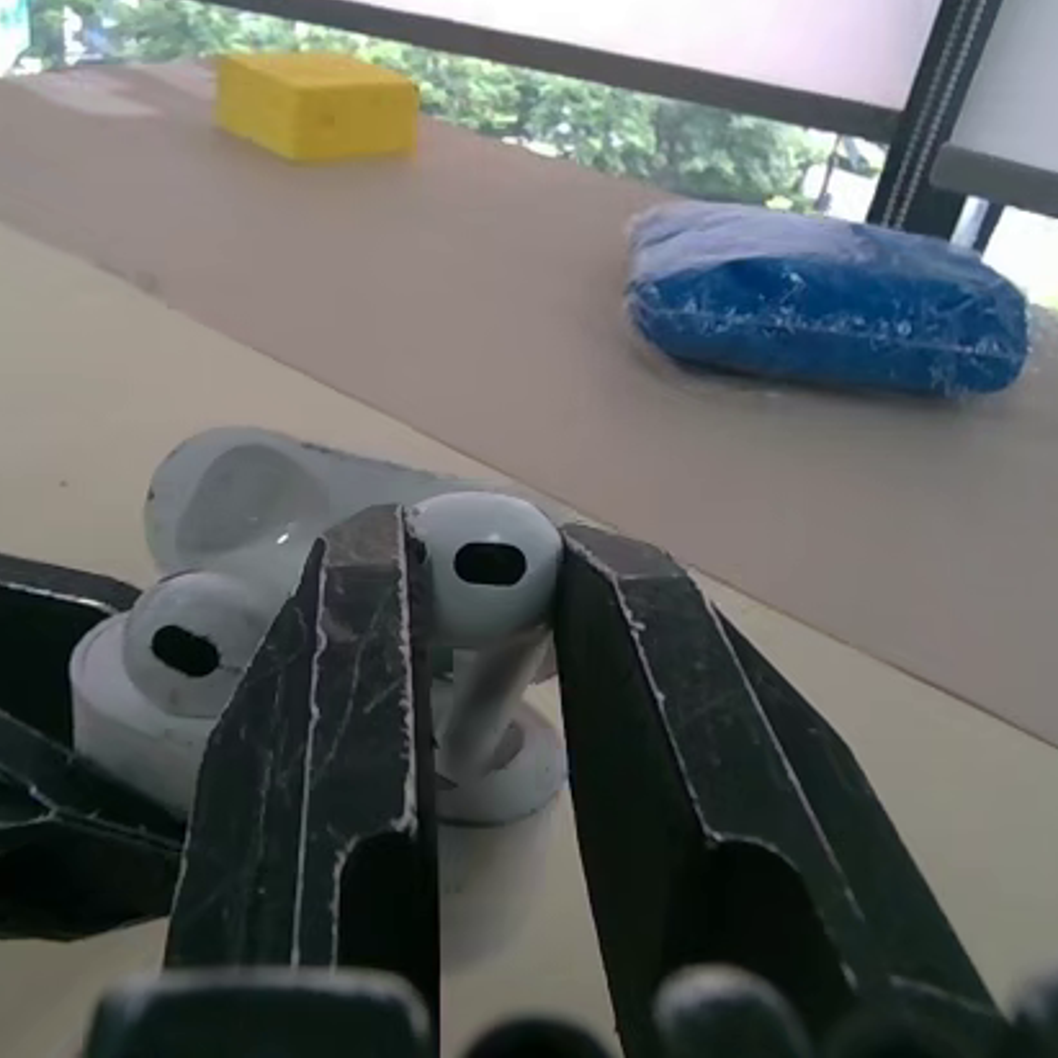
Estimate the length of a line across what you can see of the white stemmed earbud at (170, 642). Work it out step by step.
True span ≈ 2.2 cm
Endpoints: (114, 772), (201, 571)
Apparent span = sqrt((201 - 114)^2 + (772 - 571)^2) = 219 px
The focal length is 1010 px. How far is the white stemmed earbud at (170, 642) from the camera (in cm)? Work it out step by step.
Distance from the camera = focal length * true span / apparent span = 1010 * 2.2 / 219 = 10.1 cm
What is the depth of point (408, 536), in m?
0.093
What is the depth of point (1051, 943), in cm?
20.1
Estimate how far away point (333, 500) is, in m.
0.118
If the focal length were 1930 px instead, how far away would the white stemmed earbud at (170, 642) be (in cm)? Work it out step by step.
Distance from the camera = focal length * true span / apparent span = 1930 * 2.2 / 219 = 19.4 cm
